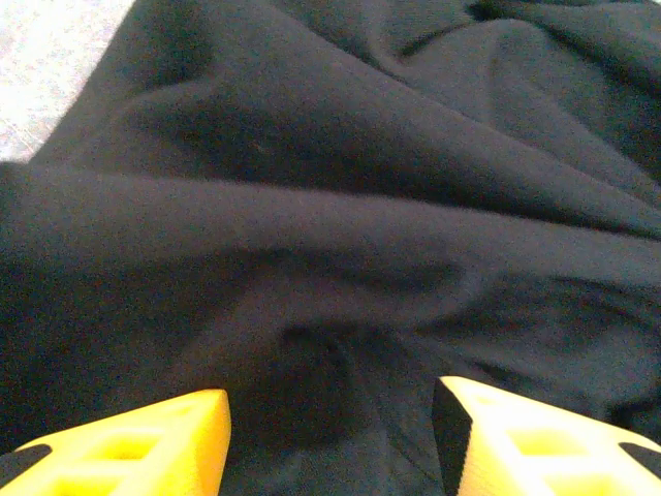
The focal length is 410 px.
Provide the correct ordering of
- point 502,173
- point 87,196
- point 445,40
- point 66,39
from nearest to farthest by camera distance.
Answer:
point 87,196 < point 502,173 < point 445,40 < point 66,39

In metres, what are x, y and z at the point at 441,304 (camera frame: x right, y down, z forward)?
(0.036, 0.017, 0.127)

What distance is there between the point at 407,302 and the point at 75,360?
99mm

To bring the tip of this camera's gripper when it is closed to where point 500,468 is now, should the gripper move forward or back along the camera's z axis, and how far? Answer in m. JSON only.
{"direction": "back", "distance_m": 0.034}

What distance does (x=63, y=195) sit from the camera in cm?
9.2

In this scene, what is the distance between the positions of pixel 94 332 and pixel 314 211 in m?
0.074

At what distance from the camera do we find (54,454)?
2.48 inches

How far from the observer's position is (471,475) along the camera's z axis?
71mm

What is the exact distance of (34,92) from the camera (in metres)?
0.160

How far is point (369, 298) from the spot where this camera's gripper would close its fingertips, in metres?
0.041

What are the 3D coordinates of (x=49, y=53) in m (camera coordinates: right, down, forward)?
(-0.112, -0.079, 0.163)

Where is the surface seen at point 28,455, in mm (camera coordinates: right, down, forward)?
(-46, 32, 63)

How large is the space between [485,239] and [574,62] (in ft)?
0.354

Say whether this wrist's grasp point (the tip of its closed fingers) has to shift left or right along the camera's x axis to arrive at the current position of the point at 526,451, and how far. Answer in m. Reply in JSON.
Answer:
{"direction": "right", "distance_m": 0.035}

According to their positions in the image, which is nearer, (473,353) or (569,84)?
(473,353)

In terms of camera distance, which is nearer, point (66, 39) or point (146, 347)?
point (146, 347)

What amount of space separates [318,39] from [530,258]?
8.6cm

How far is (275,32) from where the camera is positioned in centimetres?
11.6

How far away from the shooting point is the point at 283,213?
9.9 centimetres

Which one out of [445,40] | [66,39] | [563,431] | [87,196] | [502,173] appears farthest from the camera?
[66,39]

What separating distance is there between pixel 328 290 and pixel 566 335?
0.258ft

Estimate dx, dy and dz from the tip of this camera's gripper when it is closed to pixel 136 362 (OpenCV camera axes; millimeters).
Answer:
(-56, -2, 25)

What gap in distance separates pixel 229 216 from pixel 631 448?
87 mm

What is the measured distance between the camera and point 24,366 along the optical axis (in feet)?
0.369

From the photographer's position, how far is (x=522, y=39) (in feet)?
0.496

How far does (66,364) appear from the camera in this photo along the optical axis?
11.5 cm

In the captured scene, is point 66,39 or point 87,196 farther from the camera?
point 66,39
